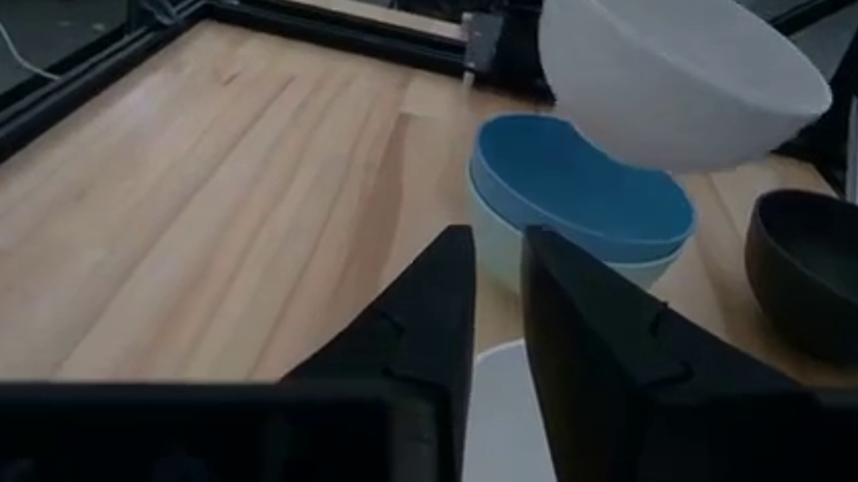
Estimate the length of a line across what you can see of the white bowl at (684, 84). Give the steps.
True size: about 12.8 cm
Edges: (545, 10), (788, 138)
Apparent size = sqrt((788 - 545)^2 + (138 - 10)^2) = 275 px
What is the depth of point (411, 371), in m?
0.06
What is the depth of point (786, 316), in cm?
44.3
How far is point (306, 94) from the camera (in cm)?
65.4
